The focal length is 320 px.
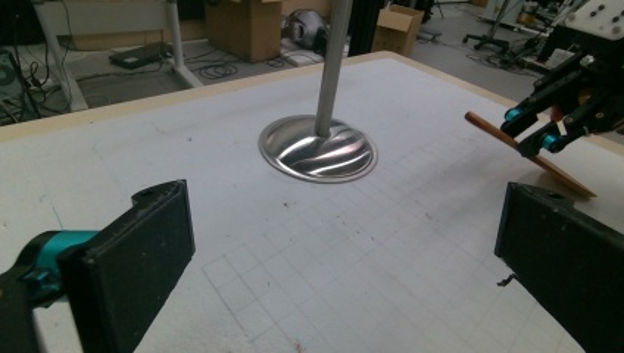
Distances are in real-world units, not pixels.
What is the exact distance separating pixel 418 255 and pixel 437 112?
320 mm

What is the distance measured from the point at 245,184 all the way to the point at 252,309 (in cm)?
13.9

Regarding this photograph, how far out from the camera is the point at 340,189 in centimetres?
34.7

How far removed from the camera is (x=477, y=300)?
0.259 metres

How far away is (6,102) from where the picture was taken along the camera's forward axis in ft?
4.236

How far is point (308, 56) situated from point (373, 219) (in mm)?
2363

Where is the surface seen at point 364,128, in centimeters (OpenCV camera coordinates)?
(7.4, -6.8, 45.6)

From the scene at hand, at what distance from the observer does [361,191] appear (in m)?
0.348

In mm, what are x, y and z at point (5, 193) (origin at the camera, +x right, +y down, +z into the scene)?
(-279, 15, 288)

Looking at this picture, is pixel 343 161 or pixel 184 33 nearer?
pixel 343 161

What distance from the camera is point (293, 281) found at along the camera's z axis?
0.253 meters

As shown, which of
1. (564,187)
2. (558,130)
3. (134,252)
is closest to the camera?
(134,252)

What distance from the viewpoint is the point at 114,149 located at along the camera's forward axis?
1.166ft

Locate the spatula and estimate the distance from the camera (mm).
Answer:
(565,177), 386 mm

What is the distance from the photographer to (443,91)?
60.2 centimetres

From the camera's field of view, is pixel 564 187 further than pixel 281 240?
Yes

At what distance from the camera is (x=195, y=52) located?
236.0 centimetres

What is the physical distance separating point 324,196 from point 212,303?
15.2 cm
